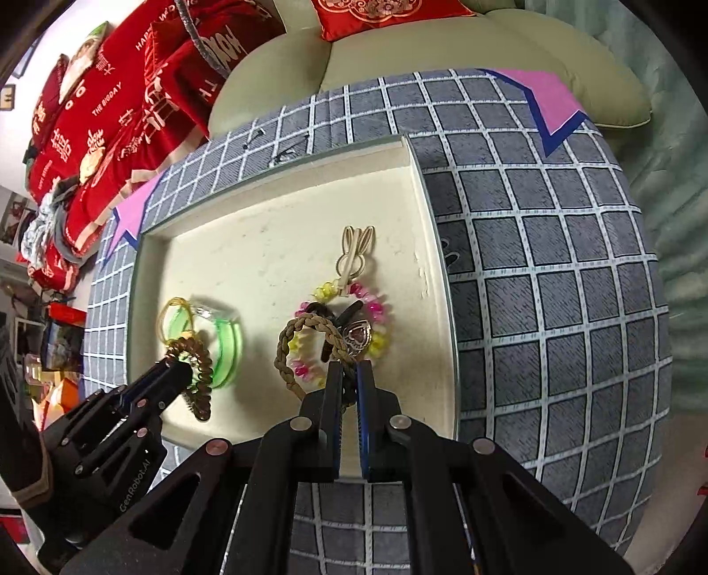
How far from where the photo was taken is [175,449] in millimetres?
205

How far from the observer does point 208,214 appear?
0.223m

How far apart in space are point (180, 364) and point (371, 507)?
159 mm

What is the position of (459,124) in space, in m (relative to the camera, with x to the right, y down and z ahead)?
(0.095, -0.151, 0.181)

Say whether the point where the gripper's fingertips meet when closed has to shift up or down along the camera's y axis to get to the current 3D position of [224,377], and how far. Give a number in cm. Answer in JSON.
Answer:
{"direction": "down", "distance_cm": 2.2}

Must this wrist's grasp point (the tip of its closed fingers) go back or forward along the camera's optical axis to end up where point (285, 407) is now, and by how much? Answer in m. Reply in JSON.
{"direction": "forward", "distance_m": 0.046}

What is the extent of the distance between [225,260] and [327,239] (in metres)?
0.095

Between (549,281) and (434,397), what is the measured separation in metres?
0.107

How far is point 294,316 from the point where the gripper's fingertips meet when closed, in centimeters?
7.4

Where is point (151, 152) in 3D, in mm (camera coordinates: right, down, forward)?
(-611, -468, 587)

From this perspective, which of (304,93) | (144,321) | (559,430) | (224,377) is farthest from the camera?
(304,93)

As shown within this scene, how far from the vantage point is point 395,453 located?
2.64 inches

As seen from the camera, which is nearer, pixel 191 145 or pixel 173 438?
pixel 173 438

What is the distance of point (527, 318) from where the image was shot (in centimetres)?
14.2

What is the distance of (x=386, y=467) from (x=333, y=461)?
0.014m

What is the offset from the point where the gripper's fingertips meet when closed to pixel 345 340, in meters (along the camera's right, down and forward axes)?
(-0.002, -0.013, 0.036)

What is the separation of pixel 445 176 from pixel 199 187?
0.261m

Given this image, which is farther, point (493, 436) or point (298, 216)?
point (298, 216)

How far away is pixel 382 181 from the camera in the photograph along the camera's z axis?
18.7 centimetres

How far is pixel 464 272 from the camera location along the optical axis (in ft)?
0.524

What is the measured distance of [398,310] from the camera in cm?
16.6

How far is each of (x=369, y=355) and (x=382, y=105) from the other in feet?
0.730

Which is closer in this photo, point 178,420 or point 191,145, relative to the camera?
point 178,420

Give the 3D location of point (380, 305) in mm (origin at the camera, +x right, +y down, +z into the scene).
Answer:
(20, 2, 163)

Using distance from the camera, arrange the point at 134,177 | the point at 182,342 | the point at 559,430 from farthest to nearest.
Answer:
1. the point at 134,177
2. the point at 182,342
3. the point at 559,430

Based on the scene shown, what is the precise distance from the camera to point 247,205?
8.60 inches

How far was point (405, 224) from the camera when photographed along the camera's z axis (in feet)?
0.576
